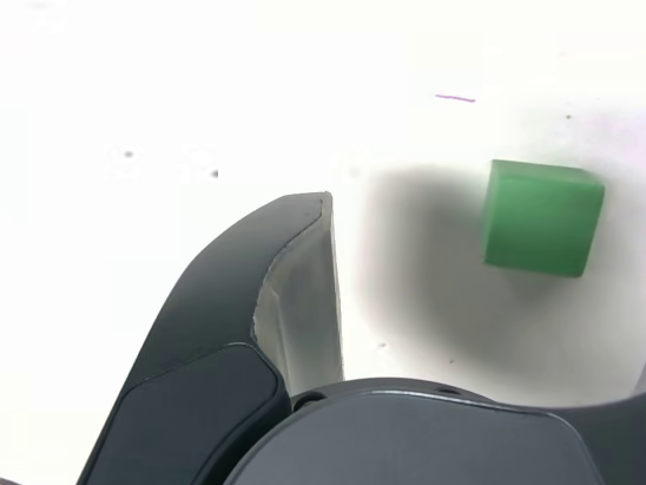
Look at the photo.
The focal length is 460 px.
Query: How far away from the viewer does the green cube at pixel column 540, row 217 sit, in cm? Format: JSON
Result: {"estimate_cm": 18.7}
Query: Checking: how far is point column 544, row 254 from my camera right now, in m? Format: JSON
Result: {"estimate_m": 0.191}
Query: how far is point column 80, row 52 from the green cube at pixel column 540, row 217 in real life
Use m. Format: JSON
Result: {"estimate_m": 0.259}
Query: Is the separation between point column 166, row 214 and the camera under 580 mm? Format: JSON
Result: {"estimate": true}
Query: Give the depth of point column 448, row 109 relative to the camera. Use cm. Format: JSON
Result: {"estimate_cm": 21.9}
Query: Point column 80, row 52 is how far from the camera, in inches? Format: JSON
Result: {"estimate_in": 10.3}
